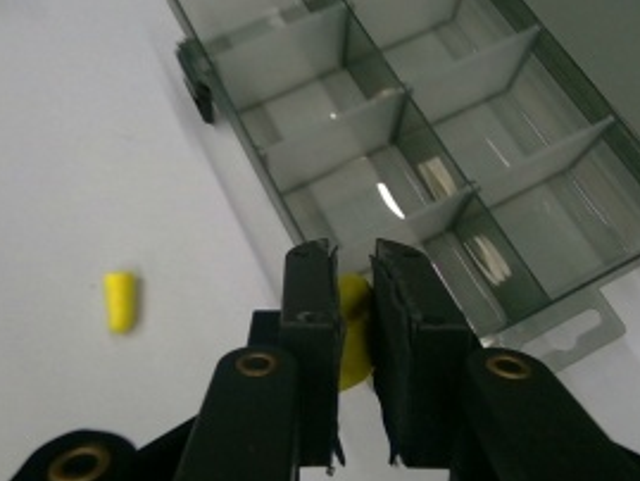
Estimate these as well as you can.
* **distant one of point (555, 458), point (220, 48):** point (220, 48)
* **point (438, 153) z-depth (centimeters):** 20.1
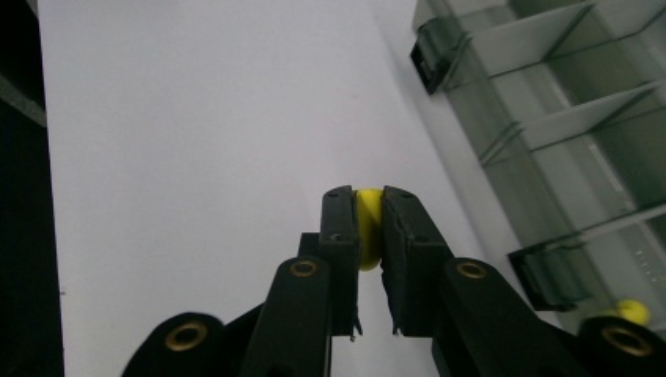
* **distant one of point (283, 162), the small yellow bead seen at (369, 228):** point (283, 162)
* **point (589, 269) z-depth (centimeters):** 12.0
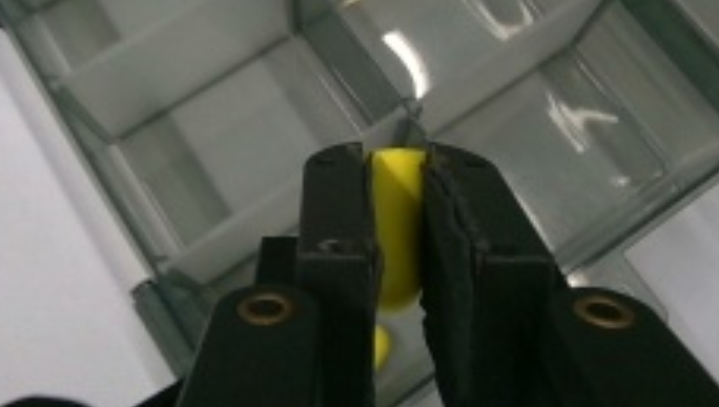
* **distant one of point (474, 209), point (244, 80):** point (244, 80)
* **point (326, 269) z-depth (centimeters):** 7.2
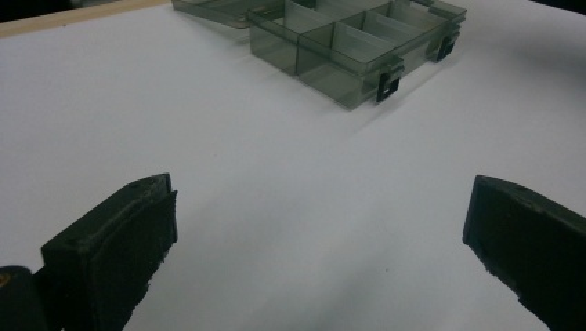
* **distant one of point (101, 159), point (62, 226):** point (101, 159)
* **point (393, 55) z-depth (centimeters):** 23.7
